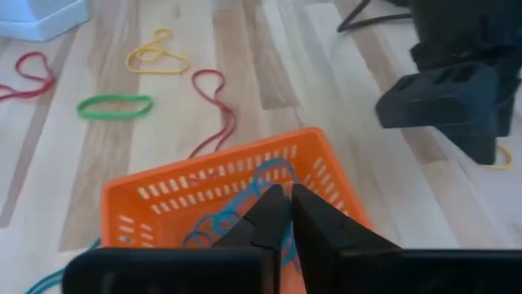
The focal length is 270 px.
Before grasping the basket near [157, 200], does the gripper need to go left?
Yes.
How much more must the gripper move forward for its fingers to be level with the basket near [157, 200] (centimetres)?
7.3 centimetres.
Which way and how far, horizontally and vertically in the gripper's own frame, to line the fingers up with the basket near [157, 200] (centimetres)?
Left 8.9 centimetres, down 4.8 centimetres.
